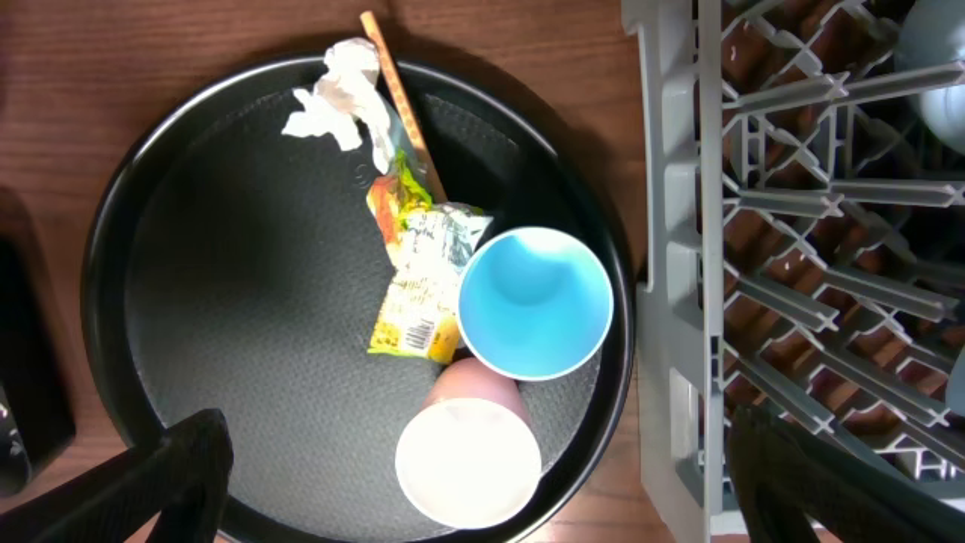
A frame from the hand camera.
gripper lateral delta to the chopstick: left 5.3 cm
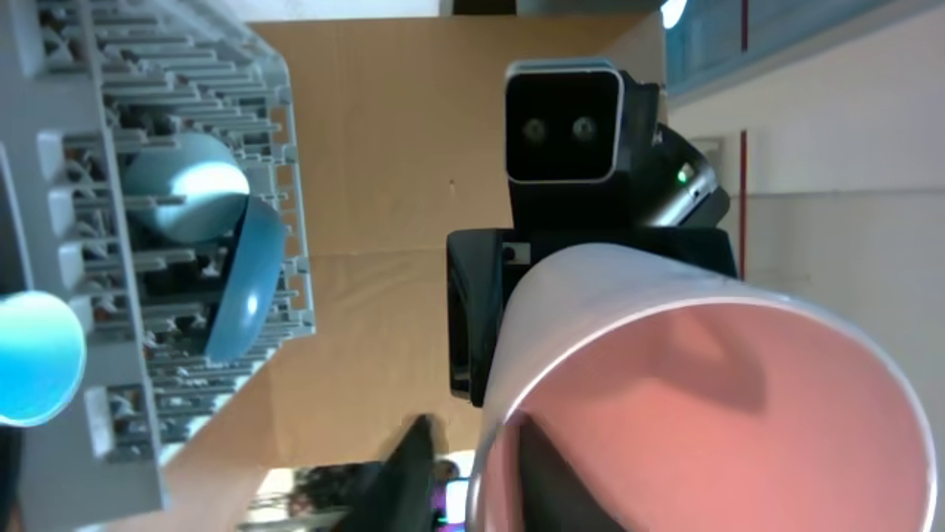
gripper lateral delta to the pink cup at (724, 407): right 6.4 cm
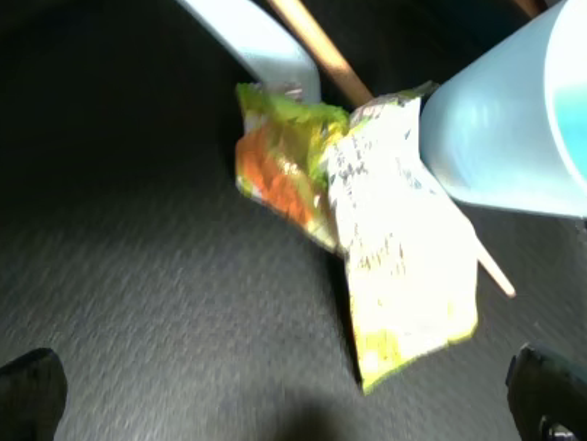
gripper lateral delta to the light blue cup: right 11.9 cm
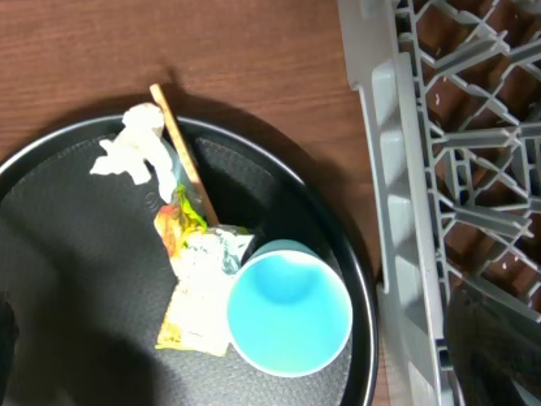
gripper lateral delta to the chopstick: left 3.9 cm
